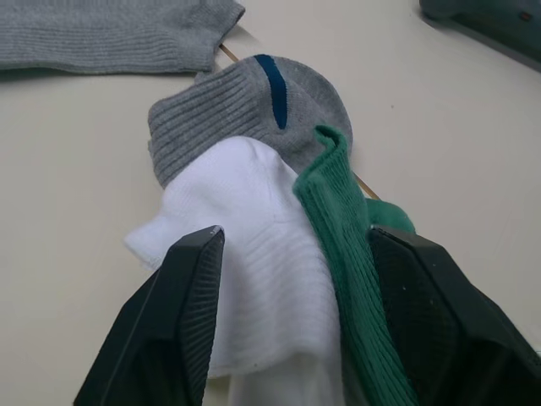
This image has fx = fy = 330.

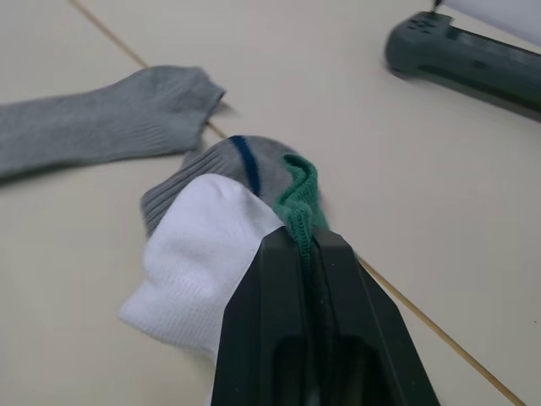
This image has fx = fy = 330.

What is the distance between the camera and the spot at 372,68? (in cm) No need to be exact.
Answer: About 32 centimetres
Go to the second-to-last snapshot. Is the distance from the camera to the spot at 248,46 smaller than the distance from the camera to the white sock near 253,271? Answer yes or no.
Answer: No
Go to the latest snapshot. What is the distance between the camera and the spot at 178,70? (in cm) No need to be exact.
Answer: About 26 centimetres
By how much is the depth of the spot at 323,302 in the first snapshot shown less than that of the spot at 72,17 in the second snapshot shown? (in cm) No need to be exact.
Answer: 23 centimetres
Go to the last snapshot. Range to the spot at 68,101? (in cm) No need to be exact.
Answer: About 24 centimetres
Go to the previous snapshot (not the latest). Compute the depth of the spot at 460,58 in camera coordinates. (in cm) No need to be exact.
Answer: About 26 centimetres
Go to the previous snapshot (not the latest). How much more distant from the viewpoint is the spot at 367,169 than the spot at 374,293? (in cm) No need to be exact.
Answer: About 9 centimetres
